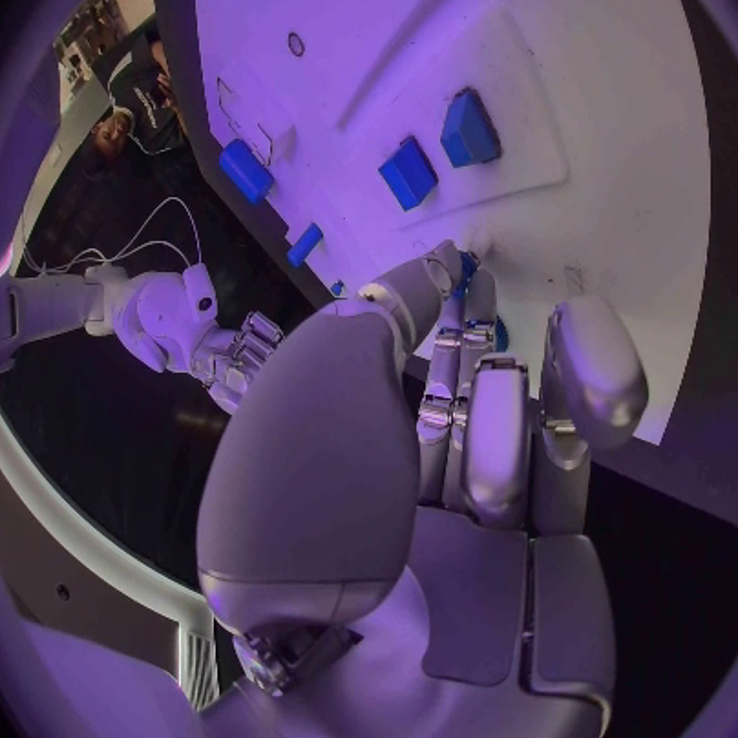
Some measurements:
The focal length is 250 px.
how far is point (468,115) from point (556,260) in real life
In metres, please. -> 0.071 m
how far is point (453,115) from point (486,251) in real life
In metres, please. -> 0.069 m
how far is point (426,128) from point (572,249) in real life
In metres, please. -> 0.078 m
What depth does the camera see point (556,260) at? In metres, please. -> 0.093 m
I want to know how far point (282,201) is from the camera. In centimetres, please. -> 26.5 cm
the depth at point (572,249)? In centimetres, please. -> 8.2 cm
